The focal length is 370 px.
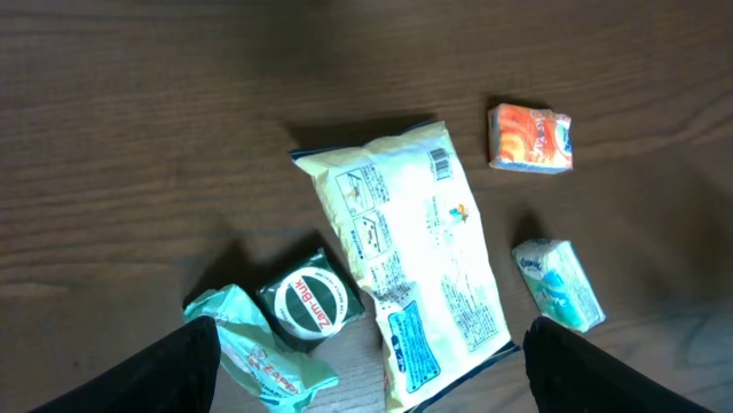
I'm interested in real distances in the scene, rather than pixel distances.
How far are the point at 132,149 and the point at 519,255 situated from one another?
1.101 feet

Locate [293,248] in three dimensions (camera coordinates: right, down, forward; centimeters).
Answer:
(-6.3, 3.4, 30.9)

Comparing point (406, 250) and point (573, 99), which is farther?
point (573, 99)

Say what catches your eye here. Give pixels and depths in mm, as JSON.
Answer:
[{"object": "cream snack packet", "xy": [414, 270], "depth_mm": 289}, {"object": "round dark-green tin", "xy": [305, 304], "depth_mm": 286}, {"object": "small orange packet", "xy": [529, 137], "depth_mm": 315}, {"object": "small teal-and-white packet", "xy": [559, 282], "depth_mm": 296}]

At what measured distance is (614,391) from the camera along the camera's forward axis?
0.060 m

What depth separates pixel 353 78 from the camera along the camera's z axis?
32.3 centimetres

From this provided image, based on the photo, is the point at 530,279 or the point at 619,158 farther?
the point at 619,158

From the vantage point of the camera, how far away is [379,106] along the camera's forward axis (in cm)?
32.6

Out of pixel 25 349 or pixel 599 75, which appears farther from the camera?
pixel 599 75

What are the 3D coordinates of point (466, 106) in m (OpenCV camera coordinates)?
(0.089, -0.093, 0.342)

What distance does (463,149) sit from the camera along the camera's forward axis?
1.114 feet

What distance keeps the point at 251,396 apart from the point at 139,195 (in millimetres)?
183

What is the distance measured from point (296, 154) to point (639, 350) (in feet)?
1.257

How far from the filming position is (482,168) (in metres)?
0.342

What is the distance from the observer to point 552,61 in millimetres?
360

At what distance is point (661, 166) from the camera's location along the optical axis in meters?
0.379

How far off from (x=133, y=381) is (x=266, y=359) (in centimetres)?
19.5

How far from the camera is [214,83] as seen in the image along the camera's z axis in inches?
11.88
